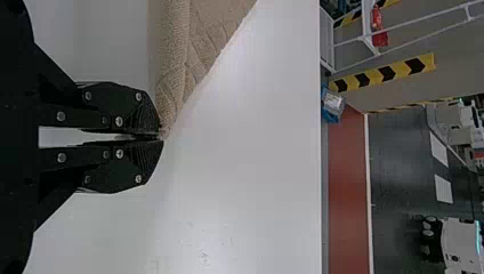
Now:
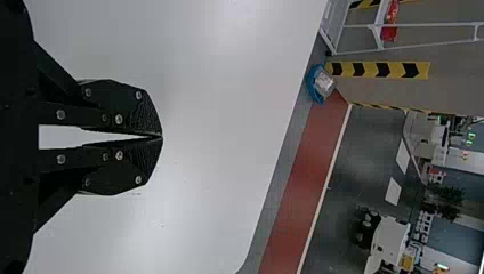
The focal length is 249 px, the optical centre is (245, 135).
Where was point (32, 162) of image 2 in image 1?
on the gripper
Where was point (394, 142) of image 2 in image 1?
[423, 137]
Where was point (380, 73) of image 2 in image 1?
[386, 77]
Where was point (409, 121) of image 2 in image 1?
[430, 113]
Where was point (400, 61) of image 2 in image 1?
[401, 60]
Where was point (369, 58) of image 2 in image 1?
[369, 67]
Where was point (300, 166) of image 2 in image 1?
[336, 190]
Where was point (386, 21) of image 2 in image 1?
[373, 29]
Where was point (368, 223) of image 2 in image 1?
[429, 231]
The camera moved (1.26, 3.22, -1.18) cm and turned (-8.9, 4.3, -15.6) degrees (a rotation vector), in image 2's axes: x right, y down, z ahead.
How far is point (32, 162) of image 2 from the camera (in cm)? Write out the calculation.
Match in image 1: it moves with the camera, so can't triangulate
Depth by eye ≈ 9.9 cm
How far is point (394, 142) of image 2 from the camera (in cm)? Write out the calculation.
Match in image 1: (423, 137)
Lens distortion: small
With the camera's turn undone = (423, 137) rotated by (8.9, -4.3, 15.6) degrees = (394, 143)
Disparity in y = 143 - 142 = 1 px, too small to triangulate
Depth by eye ≈ 519.6 cm
